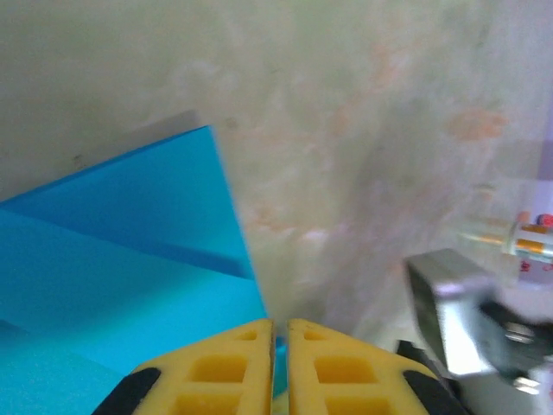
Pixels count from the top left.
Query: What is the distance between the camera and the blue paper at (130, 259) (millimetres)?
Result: Roughly 100 mm.
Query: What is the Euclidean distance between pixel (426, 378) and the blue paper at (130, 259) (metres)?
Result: Roughly 0.082 m.
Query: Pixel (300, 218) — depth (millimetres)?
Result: Roughly 160 mm.
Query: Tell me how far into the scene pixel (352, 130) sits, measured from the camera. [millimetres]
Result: Roughly 178 mm.
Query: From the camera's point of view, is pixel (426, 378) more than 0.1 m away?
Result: No.
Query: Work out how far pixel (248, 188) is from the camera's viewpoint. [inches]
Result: Roughly 5.3 in.
